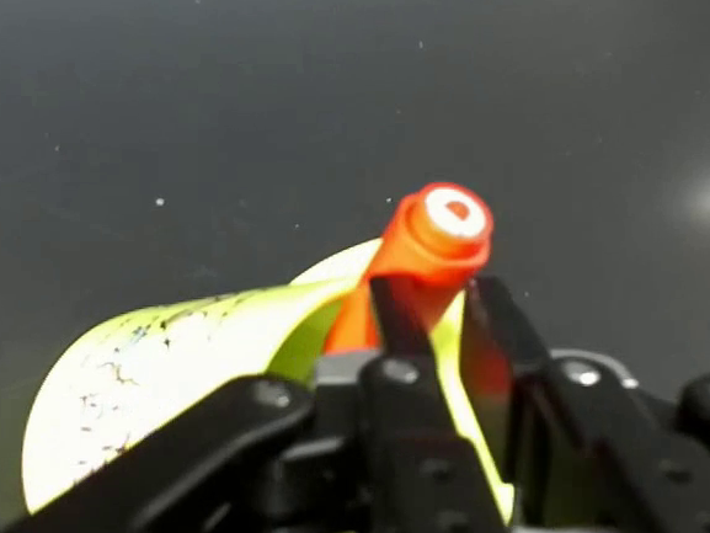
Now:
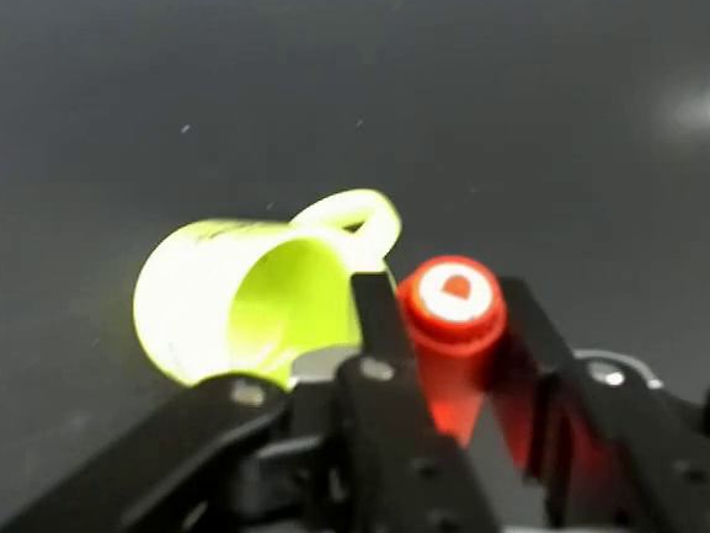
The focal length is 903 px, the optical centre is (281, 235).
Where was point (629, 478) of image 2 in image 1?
on the gripper
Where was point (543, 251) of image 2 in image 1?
hidden
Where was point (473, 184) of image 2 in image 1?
[524, 283]
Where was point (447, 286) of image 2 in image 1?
moved
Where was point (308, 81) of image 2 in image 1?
[319, 137]
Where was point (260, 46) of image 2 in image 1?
[254, 82]
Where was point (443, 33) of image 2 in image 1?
[472, 84]
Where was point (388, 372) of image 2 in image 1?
on the gripper
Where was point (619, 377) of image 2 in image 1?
on the gripper
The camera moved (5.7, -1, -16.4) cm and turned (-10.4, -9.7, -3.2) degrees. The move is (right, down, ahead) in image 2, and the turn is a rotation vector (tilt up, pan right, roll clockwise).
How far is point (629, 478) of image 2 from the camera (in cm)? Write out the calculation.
Same point in image 1: it moves with the camera, so can't triangulate
Depth: about 9.9 cm
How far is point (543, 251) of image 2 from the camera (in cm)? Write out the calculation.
Same point in image 1: hidden, so can't triangulate
Depth: about 55.8 cm
